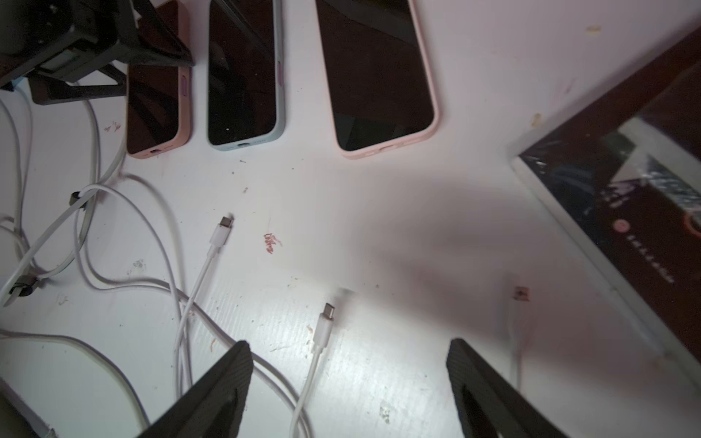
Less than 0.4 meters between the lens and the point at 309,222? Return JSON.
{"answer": true}
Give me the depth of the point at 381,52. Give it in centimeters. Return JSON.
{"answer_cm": 17.7}
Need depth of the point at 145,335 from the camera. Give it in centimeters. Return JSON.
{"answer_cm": 21.9}
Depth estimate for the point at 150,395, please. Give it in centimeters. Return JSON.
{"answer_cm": 21.0}
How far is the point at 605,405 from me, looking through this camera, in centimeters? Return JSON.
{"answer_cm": 13.2}
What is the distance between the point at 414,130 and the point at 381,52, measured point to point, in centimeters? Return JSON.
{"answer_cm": 6.1}
